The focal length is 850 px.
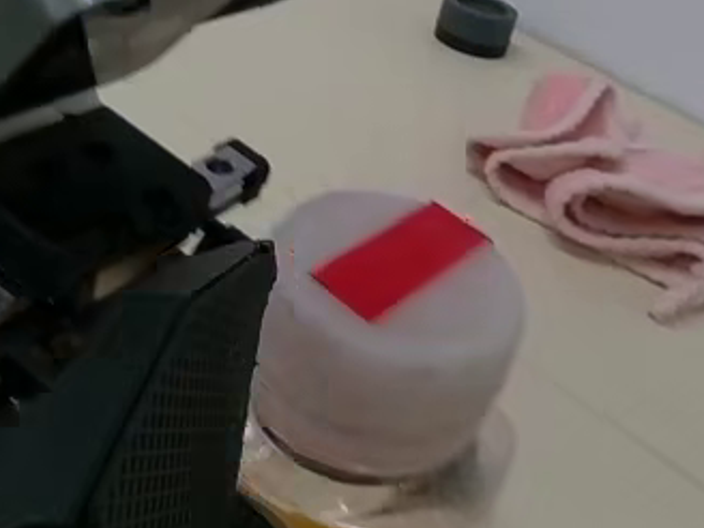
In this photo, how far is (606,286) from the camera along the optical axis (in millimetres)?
447

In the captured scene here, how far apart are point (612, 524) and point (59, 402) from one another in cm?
28.9

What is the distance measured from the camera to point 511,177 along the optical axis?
49.4cm

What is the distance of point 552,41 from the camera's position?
0.730 meters

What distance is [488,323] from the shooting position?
0.120m

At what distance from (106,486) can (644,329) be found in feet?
1.300

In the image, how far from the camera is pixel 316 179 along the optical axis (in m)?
0.465

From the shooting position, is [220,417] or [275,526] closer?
[220,417]

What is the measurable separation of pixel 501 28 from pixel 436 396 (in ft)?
1.931

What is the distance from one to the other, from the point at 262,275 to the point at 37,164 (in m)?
0.071

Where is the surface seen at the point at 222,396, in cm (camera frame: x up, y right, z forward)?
(-1.3, -1.3, 8.8)

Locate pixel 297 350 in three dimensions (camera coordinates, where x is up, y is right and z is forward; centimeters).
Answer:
(-1.2, -0.8, 12.8)

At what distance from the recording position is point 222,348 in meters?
0.088

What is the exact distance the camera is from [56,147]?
0.157m

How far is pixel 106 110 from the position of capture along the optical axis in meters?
0.167

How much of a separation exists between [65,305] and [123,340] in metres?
0.074

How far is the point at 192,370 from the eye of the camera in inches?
3.13

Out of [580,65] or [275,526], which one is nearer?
[275,526]

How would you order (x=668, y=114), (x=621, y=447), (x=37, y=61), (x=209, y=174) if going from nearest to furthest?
(x=37, y=61) → (x=209, y=174) → (x=621, y=447) → (x=668, y=114)

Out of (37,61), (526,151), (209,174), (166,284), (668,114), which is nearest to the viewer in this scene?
(166,284)

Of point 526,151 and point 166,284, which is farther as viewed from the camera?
point 526,151

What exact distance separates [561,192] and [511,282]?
350 mm

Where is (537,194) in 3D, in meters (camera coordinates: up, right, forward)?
(0.041, 0.109, 0.489)
